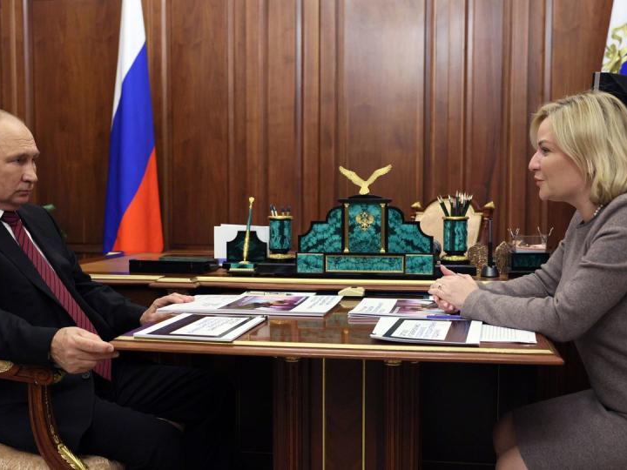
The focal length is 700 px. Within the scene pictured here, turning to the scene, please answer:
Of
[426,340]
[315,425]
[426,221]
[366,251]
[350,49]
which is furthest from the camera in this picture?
[350,49]

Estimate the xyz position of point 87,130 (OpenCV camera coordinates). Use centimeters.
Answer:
(-142, -65, 436)

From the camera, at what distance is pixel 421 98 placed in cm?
403

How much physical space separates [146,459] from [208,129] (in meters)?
2.65

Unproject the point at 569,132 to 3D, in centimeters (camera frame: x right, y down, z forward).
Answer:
(67, -27, 185)

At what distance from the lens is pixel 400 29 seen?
13.1 feet

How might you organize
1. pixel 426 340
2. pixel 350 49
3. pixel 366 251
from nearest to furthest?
pixel 426 340 → pixel 366 251 → pixel 350 49

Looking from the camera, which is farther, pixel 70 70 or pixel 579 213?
pixel 70 70

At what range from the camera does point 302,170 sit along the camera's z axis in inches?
163

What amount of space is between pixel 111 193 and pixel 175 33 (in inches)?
40.9

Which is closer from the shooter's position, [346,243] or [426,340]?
[426,340]

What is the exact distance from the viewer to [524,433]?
191 centimetres

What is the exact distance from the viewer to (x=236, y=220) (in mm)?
4217

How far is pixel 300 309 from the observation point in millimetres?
1989

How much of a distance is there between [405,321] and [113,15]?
10.8 feet

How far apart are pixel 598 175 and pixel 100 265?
2.07m

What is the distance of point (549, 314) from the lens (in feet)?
5.60

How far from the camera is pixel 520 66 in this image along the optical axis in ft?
12.8

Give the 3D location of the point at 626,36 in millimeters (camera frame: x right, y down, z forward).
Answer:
(1611, -1024, 3639)

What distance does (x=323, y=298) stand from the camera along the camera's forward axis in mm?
2263

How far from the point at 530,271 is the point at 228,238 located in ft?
4.05

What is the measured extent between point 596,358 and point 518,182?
2288mm

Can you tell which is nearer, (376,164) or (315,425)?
(315,425)
